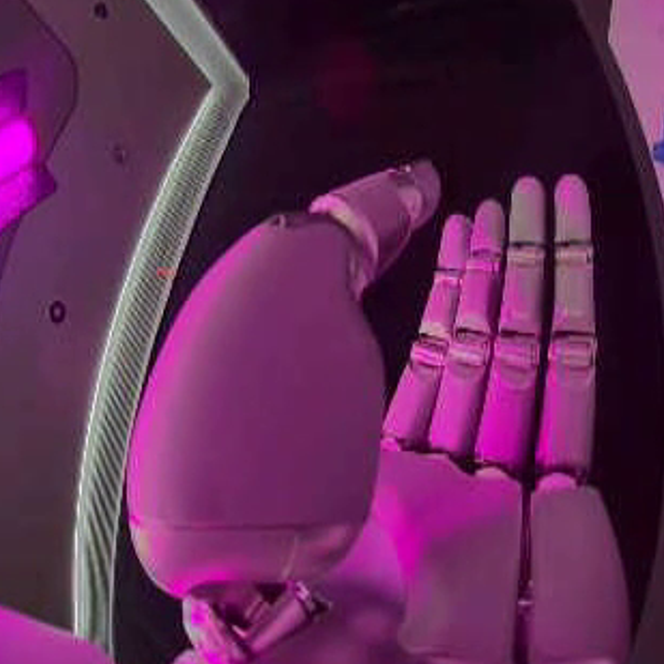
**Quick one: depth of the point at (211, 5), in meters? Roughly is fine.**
1.25 m

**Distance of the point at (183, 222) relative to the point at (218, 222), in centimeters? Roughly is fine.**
29 cm

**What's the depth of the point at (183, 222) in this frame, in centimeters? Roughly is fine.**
153 cm

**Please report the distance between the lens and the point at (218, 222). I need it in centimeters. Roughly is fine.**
142 cm

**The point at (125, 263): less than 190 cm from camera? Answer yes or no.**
yes

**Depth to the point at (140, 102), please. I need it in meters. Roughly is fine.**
1.17 m

